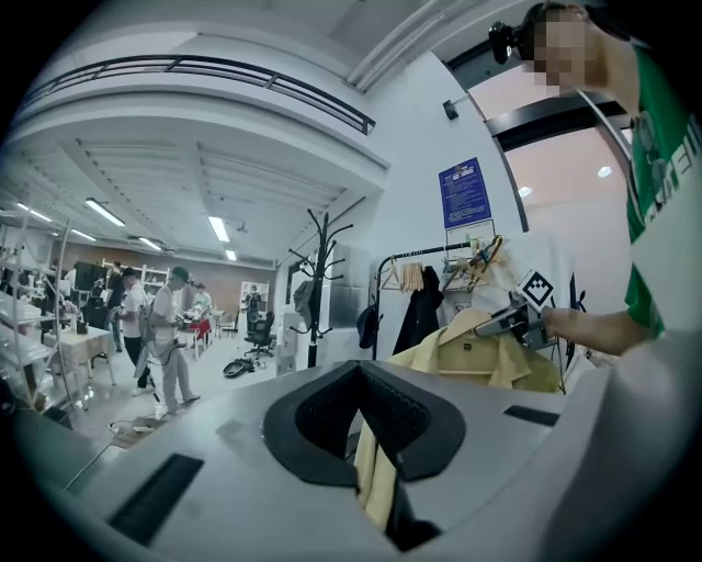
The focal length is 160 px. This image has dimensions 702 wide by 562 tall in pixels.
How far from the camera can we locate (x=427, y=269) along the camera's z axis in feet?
2.633

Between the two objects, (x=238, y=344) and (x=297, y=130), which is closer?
(x=297, y=130)

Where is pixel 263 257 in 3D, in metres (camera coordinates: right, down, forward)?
(-2.772, -0.720, 4.721)

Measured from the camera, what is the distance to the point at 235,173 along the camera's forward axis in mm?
1572

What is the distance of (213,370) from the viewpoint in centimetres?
227.5

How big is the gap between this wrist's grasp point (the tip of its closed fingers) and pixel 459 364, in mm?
371

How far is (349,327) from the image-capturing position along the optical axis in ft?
4.254

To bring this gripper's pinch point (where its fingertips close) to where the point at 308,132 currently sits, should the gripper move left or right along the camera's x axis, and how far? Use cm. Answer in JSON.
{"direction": "left", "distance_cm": 38.8}

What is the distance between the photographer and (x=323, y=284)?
1.358 m

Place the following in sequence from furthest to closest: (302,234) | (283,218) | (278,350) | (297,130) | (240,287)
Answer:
1. (240,287)
2. (302,234)
3. (283,218)
4. (278,350)
5. (297,130)

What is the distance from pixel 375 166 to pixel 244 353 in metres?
4.471

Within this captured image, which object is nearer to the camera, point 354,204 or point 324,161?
point 324,161

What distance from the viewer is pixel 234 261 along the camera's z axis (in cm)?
426.3

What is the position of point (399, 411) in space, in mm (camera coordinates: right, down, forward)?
(22, 61, 64)

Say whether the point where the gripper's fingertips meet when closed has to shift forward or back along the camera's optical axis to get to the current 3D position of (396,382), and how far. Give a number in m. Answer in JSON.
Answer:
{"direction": "back", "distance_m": 0.036}

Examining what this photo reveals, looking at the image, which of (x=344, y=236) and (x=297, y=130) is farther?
(x=344, y=236)

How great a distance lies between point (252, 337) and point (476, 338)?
4.258 metres

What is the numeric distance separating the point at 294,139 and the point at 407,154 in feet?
3.347

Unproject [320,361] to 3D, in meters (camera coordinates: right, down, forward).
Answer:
(-0.231, 0.571, 1.086)

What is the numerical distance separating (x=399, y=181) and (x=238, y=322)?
17.462 feet

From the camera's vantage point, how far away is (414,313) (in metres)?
0.981

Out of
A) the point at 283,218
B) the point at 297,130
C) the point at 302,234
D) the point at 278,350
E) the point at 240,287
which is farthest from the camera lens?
the point at 240,287

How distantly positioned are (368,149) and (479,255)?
4.654 feet

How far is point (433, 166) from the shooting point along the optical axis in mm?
1061

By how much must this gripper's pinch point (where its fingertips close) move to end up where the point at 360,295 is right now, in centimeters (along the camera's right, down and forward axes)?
(4.8, 7.3, 126.2)

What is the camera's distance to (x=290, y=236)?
372.2 cm

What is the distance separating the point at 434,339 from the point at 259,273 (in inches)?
208.19
